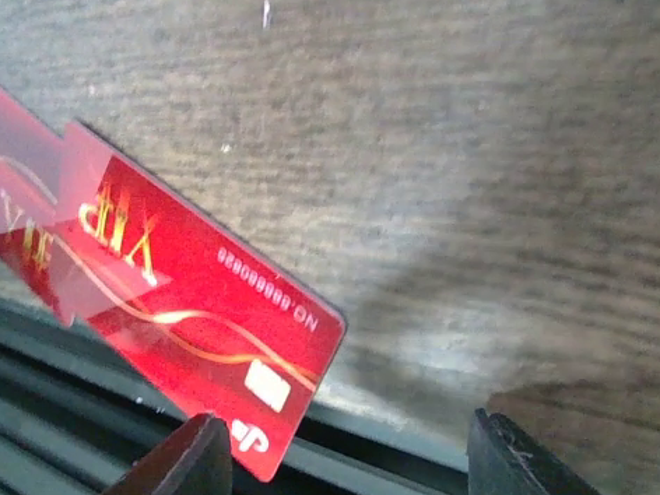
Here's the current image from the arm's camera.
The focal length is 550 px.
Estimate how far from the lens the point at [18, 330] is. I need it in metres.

0.206m

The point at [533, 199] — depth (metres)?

0.081m

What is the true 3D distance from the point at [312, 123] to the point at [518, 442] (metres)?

0.062m

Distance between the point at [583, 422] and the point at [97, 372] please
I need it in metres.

0.149m

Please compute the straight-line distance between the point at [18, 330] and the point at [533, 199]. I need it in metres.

0.198m

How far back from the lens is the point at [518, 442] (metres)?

0.079m

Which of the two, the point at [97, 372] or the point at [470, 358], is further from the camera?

the point at [97, 372]

